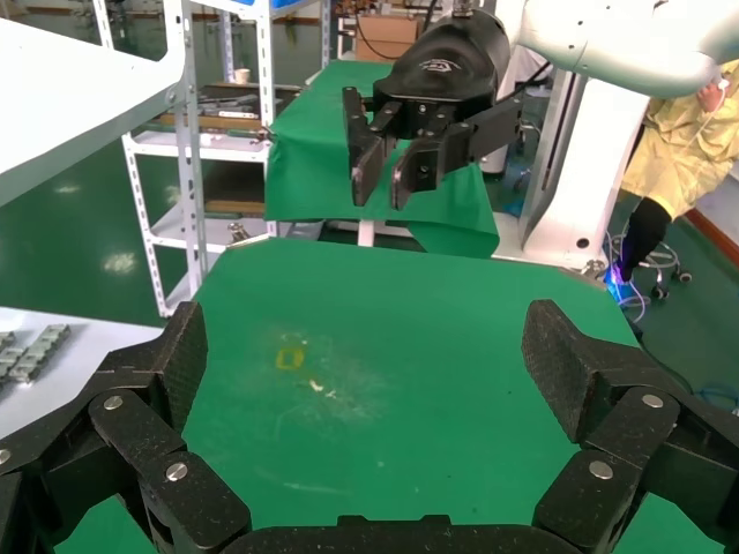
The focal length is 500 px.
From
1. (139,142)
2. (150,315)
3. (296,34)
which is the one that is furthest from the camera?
(296,34)

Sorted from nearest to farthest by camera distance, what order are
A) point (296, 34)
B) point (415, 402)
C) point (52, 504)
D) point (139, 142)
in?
point (52, 504)
point (415, 402)
point (139, 142)
point (296, 34)

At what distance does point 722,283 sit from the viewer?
251.4cm

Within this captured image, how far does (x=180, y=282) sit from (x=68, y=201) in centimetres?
110.5

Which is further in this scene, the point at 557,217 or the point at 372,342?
the point at 557,217

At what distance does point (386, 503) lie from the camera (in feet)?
1.464

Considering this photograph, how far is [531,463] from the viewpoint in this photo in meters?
0.502

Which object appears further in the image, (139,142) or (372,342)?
(139,142)

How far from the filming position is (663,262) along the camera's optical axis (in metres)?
2.574

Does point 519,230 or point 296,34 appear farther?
point 296,34

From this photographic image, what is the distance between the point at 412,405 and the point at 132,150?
1.323 metres

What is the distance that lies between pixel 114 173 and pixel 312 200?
6.622ft

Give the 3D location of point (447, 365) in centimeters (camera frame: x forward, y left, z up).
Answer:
(60.8, -9.1, -10.6)

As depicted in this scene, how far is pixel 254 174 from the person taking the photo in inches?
80.12

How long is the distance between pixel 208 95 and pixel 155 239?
52.9 centimetres

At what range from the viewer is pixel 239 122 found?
151.4 cm

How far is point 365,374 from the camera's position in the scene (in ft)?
1.903

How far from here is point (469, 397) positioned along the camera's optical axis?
0.568m

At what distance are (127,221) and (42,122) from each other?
2.199 metres

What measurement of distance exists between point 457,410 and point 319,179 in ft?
3.116

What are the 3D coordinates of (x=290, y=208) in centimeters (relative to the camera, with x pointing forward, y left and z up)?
(139.6, 22.4, 19.2)

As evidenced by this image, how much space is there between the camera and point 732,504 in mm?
100

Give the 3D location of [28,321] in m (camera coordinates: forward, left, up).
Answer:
(0.752, 0.544, -0.071)
